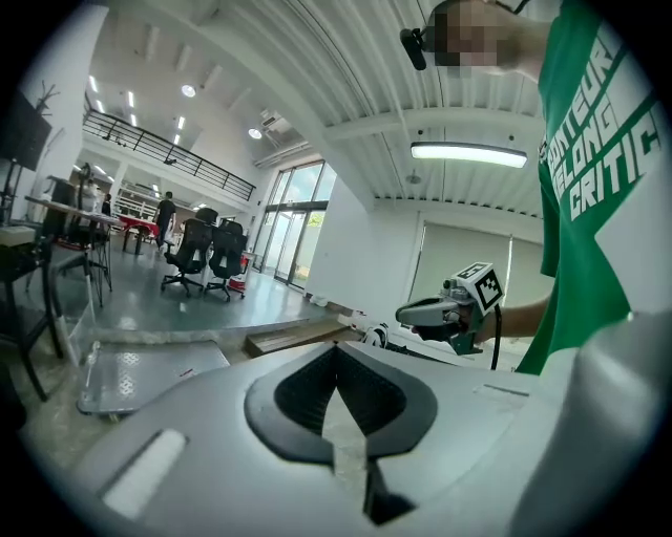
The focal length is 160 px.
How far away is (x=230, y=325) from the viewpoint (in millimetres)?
1434

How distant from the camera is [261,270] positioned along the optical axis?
5.59 metres

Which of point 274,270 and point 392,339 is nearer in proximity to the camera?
point 392,339

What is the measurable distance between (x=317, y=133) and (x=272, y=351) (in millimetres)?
2501

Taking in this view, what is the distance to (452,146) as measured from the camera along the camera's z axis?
1073 mm

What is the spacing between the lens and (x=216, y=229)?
1822 mm

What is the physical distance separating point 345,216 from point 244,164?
227.24 inches

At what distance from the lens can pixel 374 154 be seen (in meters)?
1.96

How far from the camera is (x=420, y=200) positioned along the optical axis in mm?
2775

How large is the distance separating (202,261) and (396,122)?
2.86 metres

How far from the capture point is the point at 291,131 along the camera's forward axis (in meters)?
4.79

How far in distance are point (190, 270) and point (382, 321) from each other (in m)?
3.21

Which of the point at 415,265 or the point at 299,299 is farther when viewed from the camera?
the point at 299,299

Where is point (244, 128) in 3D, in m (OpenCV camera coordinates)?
(-3.835, -5.831, 4.942)

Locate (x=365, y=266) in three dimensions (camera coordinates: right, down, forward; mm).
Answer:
(646, 31, 3239)

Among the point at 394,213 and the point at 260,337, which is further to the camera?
the point at 394,213

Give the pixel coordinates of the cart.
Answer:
(148, 369)

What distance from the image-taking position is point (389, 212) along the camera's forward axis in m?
3.14
